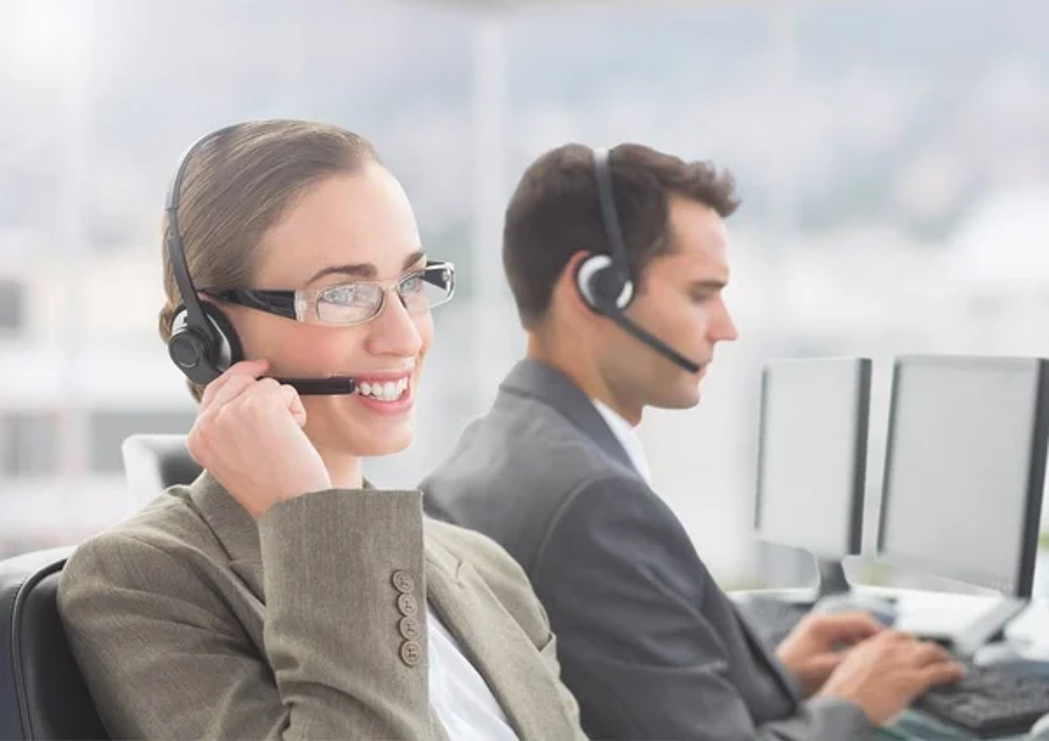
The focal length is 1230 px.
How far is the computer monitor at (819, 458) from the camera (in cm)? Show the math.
Edge pixels: (816, 357), (805, 585)
True size ≈ 40.3 cm
Size in the image = √((816 - 805)² + (585 - 357)²) = 228 px
Distance from the camera = focal length · true size / size in the image = 1230 · 40.3 / 228 = 217.4 cm
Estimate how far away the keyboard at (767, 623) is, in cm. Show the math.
Edge pixels: (743, 596), (786, 637)
True size ≈ 10.5 cm
Size in the image = √((786 - 743)² + (637 - 596)²) = 59 px
Distance from the camera = focal length · true size / size in the image = 1230 · 10.5 / 59 = 218.9 cm
